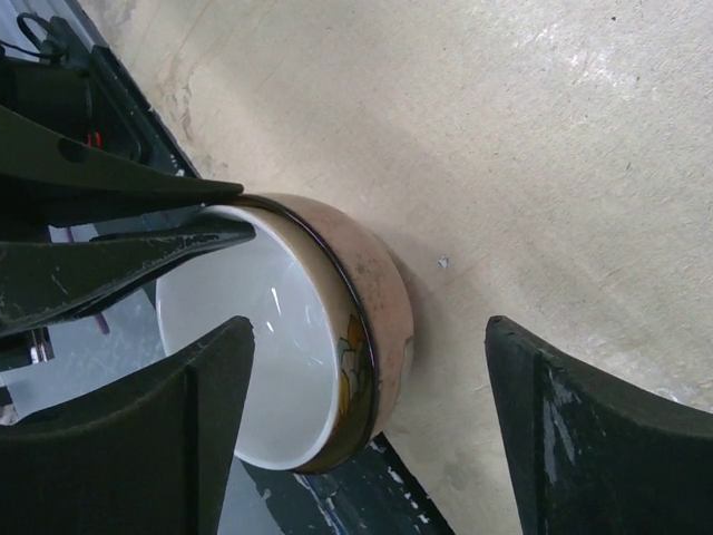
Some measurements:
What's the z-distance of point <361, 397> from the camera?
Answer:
About 178 millimetres
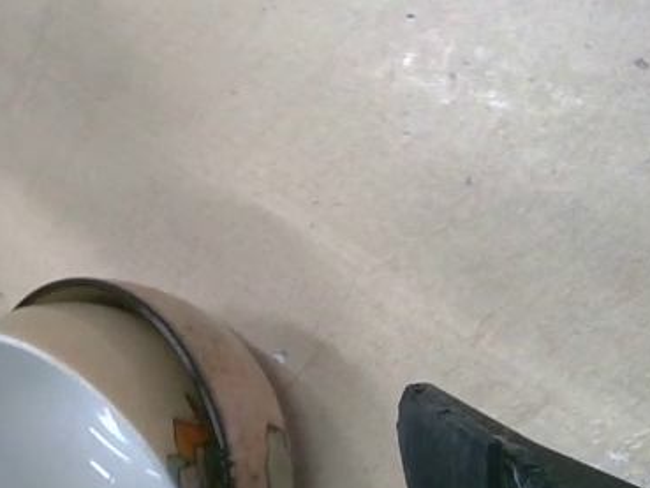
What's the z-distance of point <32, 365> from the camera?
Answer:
About 206 millimetres
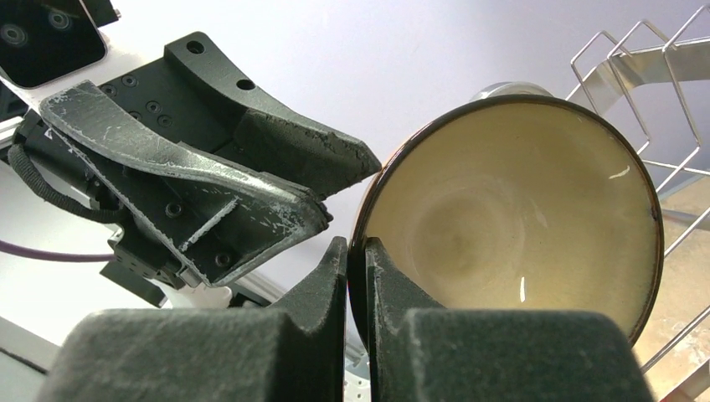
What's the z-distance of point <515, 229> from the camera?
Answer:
About 177 millimetres
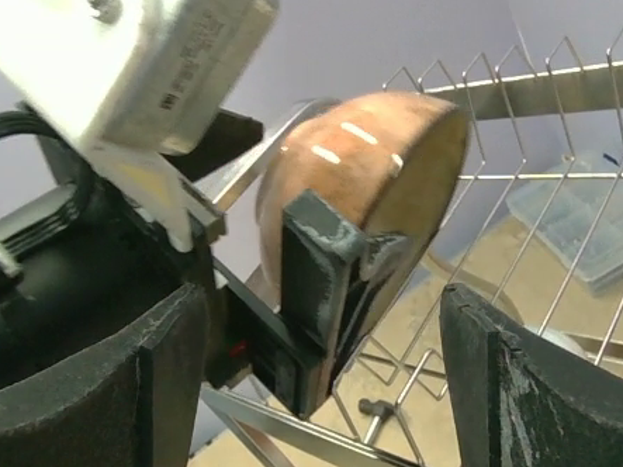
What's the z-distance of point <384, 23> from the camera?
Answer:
About 754 millimetres
